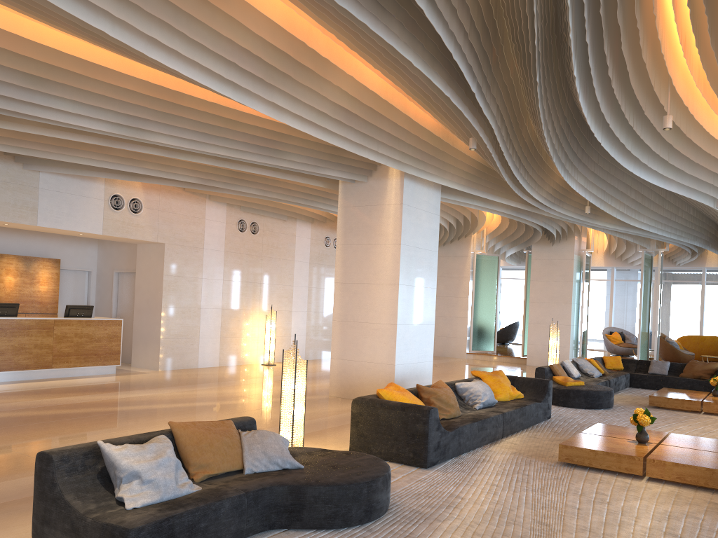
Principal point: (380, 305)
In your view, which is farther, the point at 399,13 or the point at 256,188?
the point at 256,188

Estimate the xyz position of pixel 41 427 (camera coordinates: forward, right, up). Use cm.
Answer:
(687, -374, -136)

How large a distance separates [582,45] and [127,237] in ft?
30.2

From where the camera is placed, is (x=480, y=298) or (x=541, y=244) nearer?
(x=541, y=244)

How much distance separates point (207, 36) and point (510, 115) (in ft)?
11.2

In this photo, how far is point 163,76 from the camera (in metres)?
7.11

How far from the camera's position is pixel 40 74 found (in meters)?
6.50

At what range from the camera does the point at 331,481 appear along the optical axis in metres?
4.15

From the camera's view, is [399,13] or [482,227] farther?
[482,227]

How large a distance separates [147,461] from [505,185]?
878cm

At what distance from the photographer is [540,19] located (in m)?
4.68

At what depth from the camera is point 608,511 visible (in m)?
4.80

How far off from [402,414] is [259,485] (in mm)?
2163

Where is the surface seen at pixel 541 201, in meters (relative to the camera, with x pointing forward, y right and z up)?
(11.02, 2.86, 1.84)

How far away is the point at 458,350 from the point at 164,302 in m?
10.1

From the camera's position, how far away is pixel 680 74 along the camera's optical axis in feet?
21.7

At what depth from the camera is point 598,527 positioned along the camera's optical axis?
4.42 m

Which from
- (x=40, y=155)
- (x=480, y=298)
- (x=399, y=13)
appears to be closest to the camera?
(x=399, y=13)

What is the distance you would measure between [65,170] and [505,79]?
776cm

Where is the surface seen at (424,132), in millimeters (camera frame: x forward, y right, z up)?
(8541, 605, 2366)

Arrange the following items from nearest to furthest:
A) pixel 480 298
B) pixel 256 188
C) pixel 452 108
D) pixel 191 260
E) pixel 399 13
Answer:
pixel 399 13 < pixel 452 108 < pixel 256 188 < pixel 191 260 < pixel 480 298

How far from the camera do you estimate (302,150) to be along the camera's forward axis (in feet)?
29.6

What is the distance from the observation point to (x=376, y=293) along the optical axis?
983 cm
